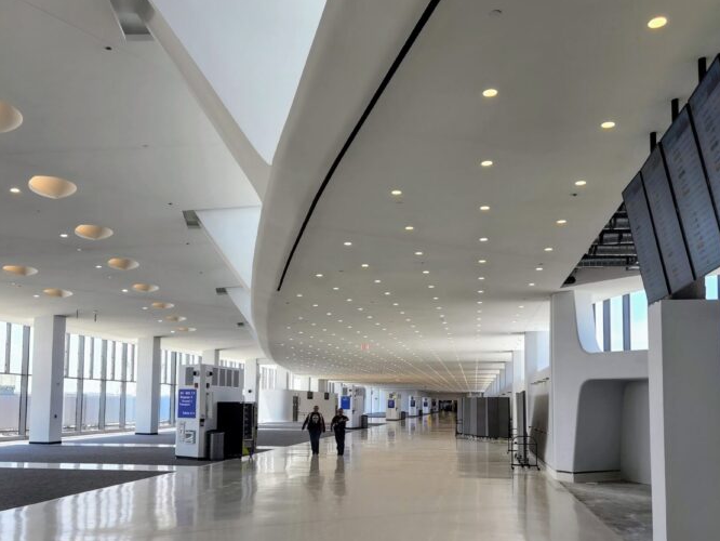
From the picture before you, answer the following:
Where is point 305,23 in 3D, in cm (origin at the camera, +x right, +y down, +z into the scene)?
(-63, -285, 834)

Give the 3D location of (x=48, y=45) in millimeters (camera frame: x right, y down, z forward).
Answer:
(-3632, -2612, 8376)

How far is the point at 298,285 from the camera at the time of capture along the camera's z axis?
18267 millimetres

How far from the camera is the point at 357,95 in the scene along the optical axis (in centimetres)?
664

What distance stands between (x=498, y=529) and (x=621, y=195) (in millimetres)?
5035

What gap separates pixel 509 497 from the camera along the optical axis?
14013 mm

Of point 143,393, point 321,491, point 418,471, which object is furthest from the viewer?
point 143,393

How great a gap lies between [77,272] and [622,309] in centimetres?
1685

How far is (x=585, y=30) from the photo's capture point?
554 cm

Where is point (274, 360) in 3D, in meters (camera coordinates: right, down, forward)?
(-5.84, 6.13, 49.08)

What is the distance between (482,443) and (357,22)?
2868cm

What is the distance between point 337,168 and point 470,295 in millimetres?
11233

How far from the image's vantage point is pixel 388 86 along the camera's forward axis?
658 cm

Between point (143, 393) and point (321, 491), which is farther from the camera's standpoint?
point (143, 393)

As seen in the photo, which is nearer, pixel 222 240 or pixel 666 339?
pixel 666 339

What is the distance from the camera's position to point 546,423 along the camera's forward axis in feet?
71.9

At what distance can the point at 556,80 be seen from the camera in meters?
6.41

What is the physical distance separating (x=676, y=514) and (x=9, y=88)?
982 centimetres

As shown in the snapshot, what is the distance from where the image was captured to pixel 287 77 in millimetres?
8656

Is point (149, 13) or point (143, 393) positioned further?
point (143, 393)

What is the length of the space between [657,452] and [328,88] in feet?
19.1

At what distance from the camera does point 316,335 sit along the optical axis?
31.8 meters

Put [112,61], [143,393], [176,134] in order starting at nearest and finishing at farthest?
[112,61]
[176,134]
[143,393]
